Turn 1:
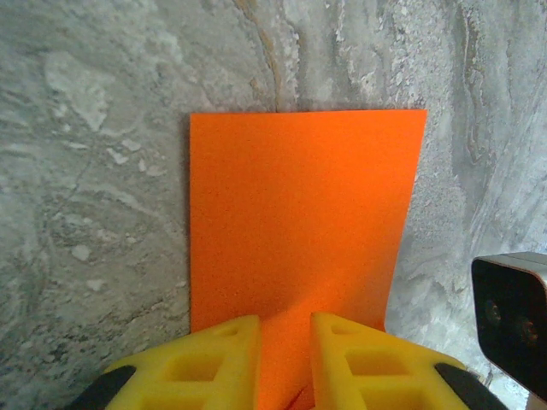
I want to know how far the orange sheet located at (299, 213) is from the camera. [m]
0.090 m

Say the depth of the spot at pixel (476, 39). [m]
0.140 m

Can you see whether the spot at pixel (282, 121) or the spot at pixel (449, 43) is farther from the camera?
The spot at pixel (449, 43)

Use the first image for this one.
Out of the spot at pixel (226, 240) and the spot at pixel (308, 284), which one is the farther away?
The spot at pixel (308, 284)

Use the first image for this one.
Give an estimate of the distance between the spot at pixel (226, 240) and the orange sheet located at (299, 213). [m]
0.023 m

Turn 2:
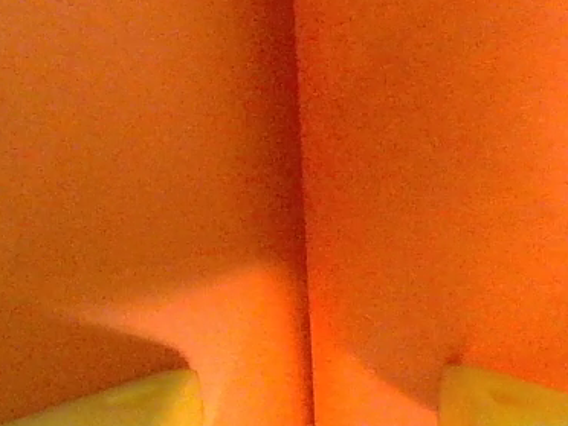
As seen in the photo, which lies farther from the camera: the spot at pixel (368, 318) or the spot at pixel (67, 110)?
The spot at pixel (368, 318)

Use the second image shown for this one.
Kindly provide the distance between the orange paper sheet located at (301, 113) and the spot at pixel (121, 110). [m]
0.035 m

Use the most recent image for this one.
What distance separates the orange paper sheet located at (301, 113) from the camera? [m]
0.097 m

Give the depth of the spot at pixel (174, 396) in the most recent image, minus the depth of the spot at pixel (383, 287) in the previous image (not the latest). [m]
-0.062 m

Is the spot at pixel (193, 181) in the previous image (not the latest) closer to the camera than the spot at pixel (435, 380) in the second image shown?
Yep

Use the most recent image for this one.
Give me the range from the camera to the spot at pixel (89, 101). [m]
0.068 m

